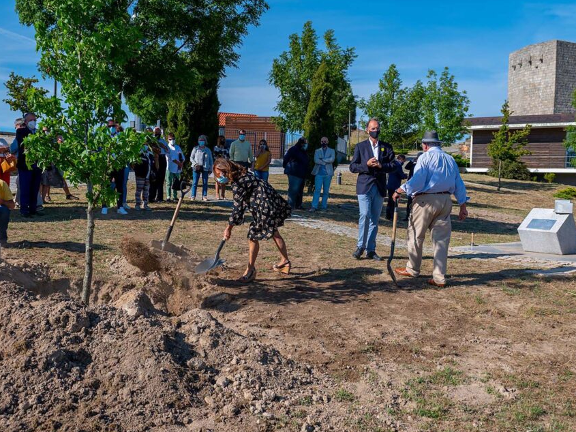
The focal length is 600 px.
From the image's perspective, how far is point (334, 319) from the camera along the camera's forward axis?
5.68 meters

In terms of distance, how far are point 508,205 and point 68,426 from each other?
72.9 feet

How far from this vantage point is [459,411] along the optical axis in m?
3.84

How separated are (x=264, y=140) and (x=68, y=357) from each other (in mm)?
11020

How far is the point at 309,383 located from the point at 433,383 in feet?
2.92

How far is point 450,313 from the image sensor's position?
6.05 m

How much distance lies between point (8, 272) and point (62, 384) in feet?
8.76

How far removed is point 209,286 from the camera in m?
6.57

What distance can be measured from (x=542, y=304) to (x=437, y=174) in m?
1.79

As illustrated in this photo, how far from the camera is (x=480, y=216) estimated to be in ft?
58.6

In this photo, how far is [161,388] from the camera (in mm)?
3818

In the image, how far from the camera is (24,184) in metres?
10.4

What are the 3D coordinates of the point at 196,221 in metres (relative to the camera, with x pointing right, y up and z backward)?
(-1.75, -0.10, -11.43)

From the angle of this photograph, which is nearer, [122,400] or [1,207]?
[122,400]

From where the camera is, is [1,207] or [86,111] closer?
[86,111]

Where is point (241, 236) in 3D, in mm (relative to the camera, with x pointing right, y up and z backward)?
(-797, -357, -10298)

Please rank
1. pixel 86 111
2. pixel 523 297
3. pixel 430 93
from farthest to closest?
1. pixel 430 93
2. pixel 523 297
3. pixel 86 111

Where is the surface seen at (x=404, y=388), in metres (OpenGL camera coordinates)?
(0.81, -1.19, -4.18)

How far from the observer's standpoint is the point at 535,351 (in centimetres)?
504

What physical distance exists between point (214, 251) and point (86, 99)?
12.9ft

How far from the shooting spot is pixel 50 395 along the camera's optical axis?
3704 mm

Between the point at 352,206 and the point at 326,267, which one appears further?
the point at 352,206

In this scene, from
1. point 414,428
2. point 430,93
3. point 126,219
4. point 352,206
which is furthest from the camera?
point 430,93
